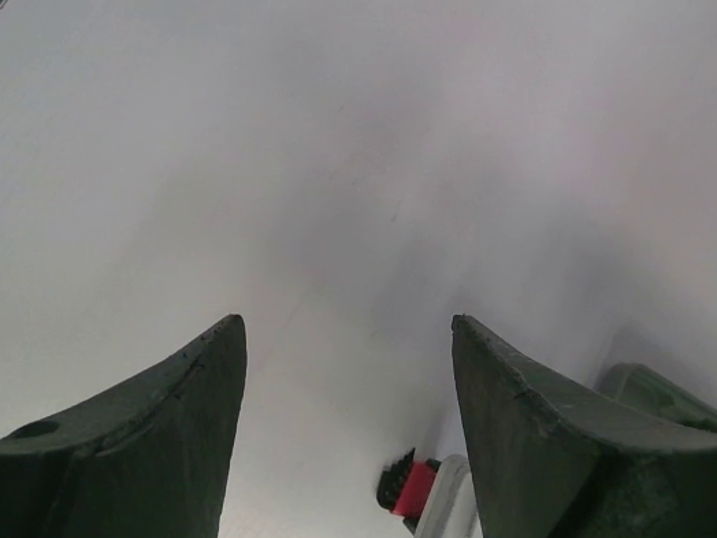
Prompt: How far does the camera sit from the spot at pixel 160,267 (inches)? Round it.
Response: 12 inches

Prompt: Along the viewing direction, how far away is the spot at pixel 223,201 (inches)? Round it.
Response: 12 inches

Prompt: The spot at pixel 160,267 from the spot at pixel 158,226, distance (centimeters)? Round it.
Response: 2 centimeters

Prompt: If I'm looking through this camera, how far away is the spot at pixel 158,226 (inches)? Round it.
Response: 12 inches

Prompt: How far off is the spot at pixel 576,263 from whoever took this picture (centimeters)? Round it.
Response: 40 centimeters

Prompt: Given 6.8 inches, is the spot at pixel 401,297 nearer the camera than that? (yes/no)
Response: no

